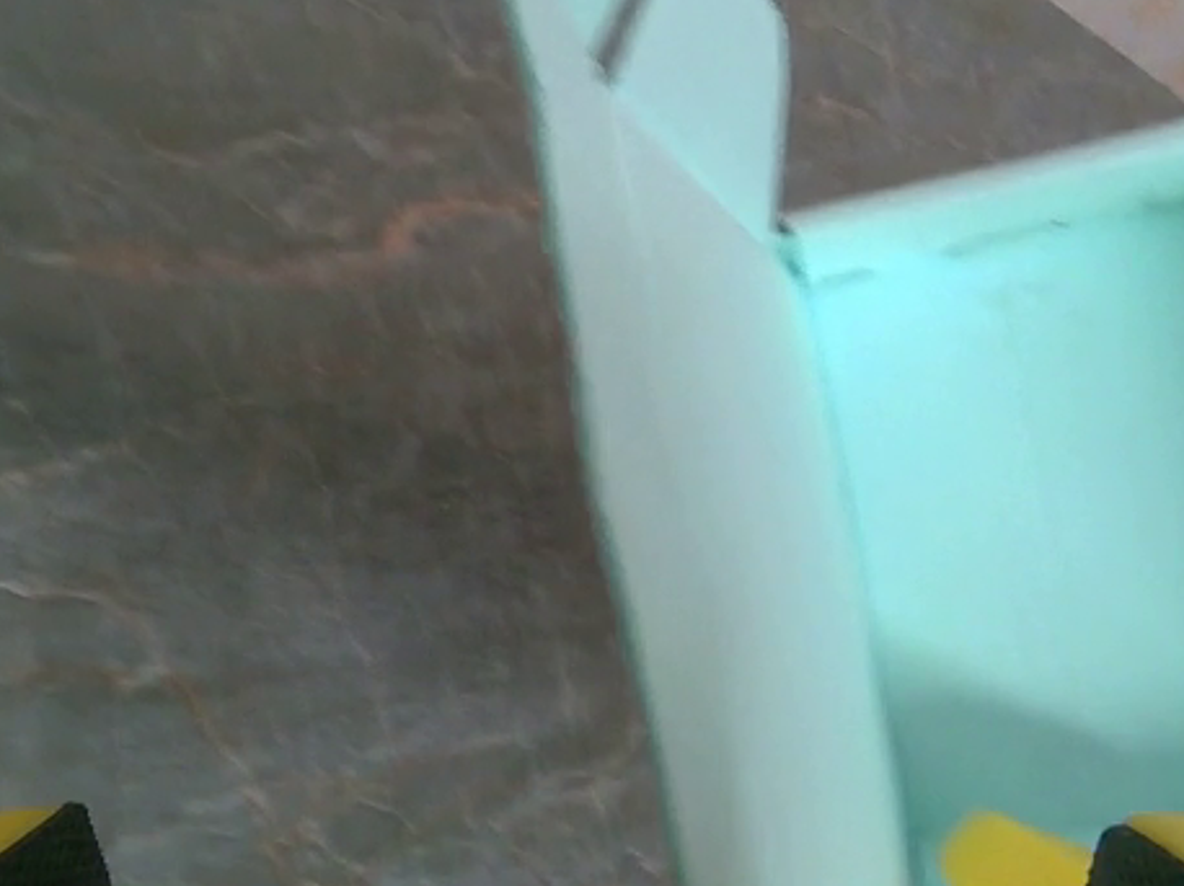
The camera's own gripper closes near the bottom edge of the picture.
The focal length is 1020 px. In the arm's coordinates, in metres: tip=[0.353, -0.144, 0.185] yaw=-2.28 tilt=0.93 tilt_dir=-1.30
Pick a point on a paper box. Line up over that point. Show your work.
Paper box: at (1061, 455)
Spot straight below the gripper: (151, 808)
Error right in the picture ≈ 0.166 m
Error up in the picture ≈ 0.078 m
Picture right, in the arm's axes = (cos(yaw), sin(yaw)) = (cos(-2.28), sin(-2.28)) = (-0.651, -0.759)
Picture up, in the arm's axes = (-sin(yaw), cos(yaw)) = (0.759, -0.651)
Move = error right * picture right + error up * picture up = 0.166 * (-0.651, -0.759) + 0.078 * (0.759, -0.651) = (-0.049, -0.177) m
New position = tip + move = (0.353, -0.144) + (-0.049, -0.177) = (0.304, -0.321) m
Distance to move = sqrt((-0.049)^2 + (-0.177)^2) = 0.184 m
Lined up to begin with (within 0.02 m)? 0.184 >= 0.02, so no
